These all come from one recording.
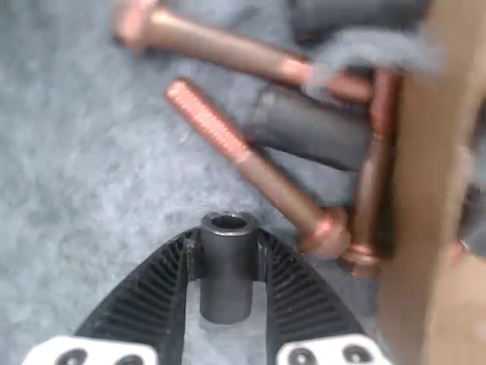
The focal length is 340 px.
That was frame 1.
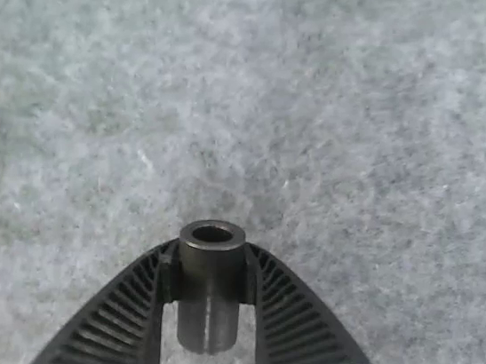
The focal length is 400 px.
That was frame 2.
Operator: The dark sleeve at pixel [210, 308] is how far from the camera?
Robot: 0.114 m from the camera.
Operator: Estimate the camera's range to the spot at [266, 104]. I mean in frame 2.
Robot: 0.137 m or so.
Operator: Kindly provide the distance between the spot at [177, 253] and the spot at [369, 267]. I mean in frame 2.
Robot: Just about 0.065 m.
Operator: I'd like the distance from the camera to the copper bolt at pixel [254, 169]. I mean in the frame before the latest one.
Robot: Roughly 0.114 m from the viewpoint.
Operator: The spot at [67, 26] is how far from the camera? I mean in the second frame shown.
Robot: Around 0.137 m.
